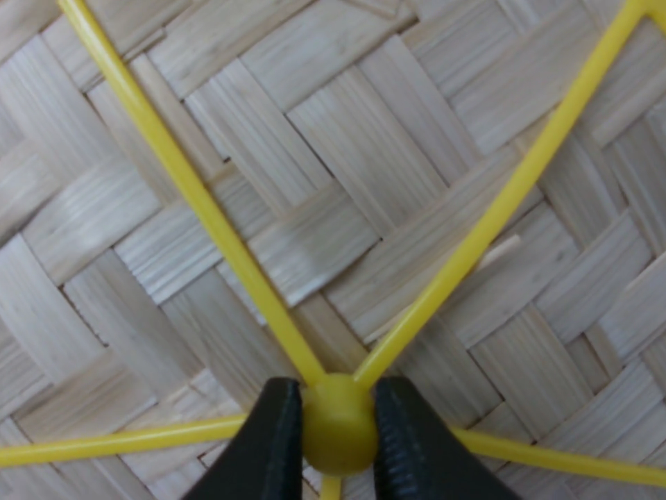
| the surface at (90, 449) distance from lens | 4.6 inches. |
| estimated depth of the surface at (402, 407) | 3.9 inches. |
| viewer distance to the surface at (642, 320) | 4.6 inches. |
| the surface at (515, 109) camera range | 4.4 inches. |
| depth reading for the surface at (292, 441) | 3.7 inches. |
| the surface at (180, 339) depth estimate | 4.4 inches. |
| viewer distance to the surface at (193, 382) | 4.5 inches. |
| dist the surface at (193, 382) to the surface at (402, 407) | 1.5 inches. |
